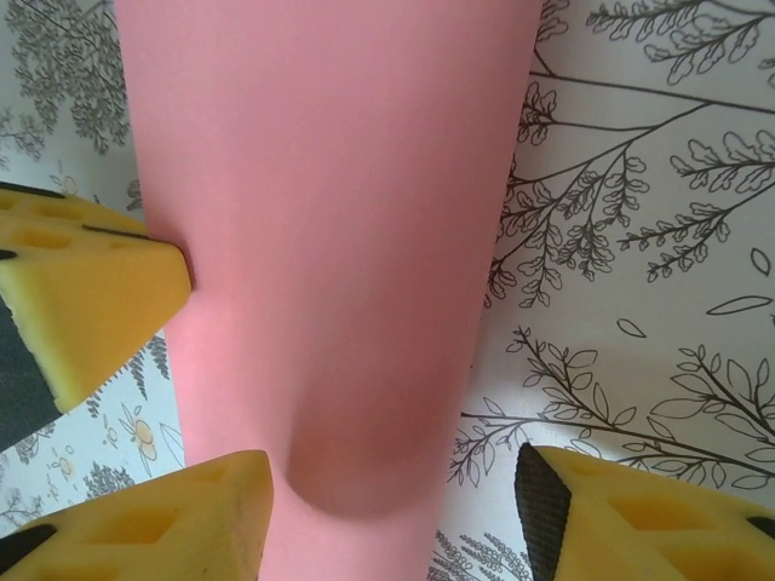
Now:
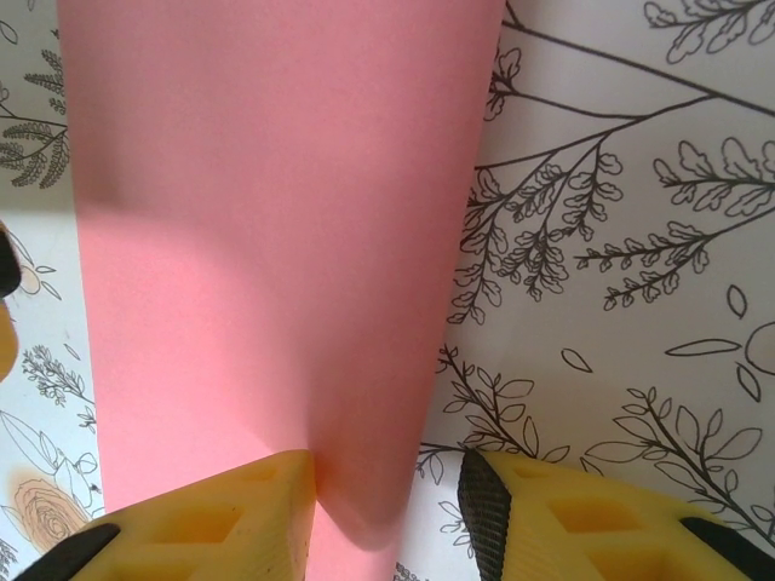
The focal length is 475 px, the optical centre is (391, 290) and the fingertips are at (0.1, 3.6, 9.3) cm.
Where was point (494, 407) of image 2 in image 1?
[566, 377]
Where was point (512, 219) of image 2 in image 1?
[563, 217]
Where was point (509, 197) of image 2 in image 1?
[559, 200]
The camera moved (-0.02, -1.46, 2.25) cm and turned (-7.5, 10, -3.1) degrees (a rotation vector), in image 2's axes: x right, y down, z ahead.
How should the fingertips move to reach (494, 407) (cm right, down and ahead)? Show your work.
In image 1: (566, 377)
Lens distortion: small
Corrected for the turn = (566, 377) rotated by (7.5, -10, 3.1) degrees = (472, 318)
Parallax in y = 318 - 407 = -89 px
Pixels from centre = 318 - 290 = 28 px
Depth = (focal length * move down - pixels from centre * move ahead) / parallax = (475 * (-1.46) - 28 * 2.25) / (-89) = (-693.5 - 63) / (-89) = -756.5 / (-89) = 8.5 cm
Right of the camera = (x - centre x) * depth / focal length = (494 - 391) * 8.5 / 475 = 1.8 cm
Down from the camera = (y - centre y) * depth / focal length = (407 - 290) * 8.5 / 475 = 2.1 cm
Offset = (right, down, depth) - fingertips = (1.8, 2.1, 8.5) - (0.1, 3.6, 9.3) = (1.7, -1.5, -0.8) cm
Between the fingers? maybe
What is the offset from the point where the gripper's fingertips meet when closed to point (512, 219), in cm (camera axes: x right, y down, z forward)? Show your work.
In image 1: (563, 217)
Lens distortion: small
Corrected for the turn = (563, 217) rotated by (7.5, -10, 3.1) degrees = (482, 164)
Parallax in y = 164 - 219 = -55 px
Pixels from centre = 164 - 290 = -126 px
Depth = (focal length * move down - pixels from centre * move ahead) / parallax = (475 * (-1.46) - (-126) * 2.25) / (-55) = (-693.5 - (-283.5)) / (-55) = -410 / (-55) = 7.5 cm
Right of the camera = (x - centre x) * depth / focal length = (512 - 391) * 7.5 / 475 = 1.9 cm
Down from the camera = (y - centre y) * depth / focal length = (219 - 290) * 7.5 / 475 = -1.1 cm
Offset = (right, down, depth) - fingertips = (1.9, -1.1, 7.5) - (0.1, 3.6, 9.3) = (1.8, -4.7, -1.8) cm
Between the fingers? no
